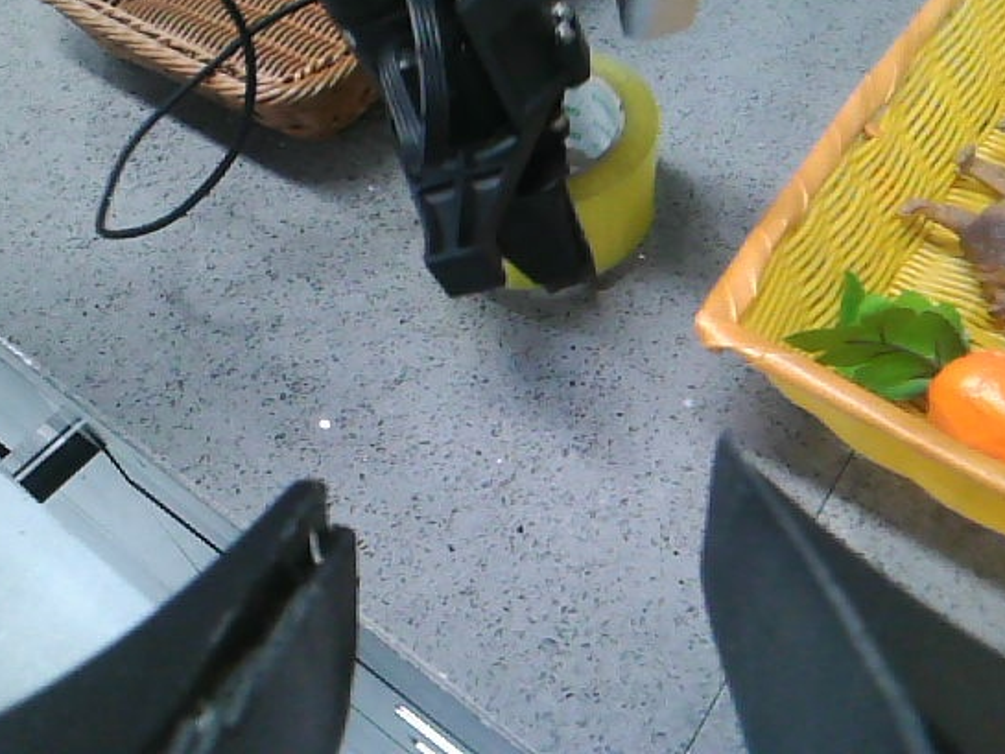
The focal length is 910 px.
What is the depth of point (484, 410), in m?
0.368
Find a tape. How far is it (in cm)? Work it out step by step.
Location: (611, 109)
Edges: (609, 57), (619, 261)
Span in pixels = √((619 − 609)² + (261 − 57)²) = 204 px
Physical span ≈ 9.1 cm
Distance from the camera = focal length × physical span ÷ span in pixels = 910 × 9.1 ÷ 204 = 40.6 cm
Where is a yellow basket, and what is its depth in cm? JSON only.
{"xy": [959, 70], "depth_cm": 42.9}
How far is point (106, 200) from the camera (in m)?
0.453
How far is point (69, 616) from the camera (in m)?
1.154
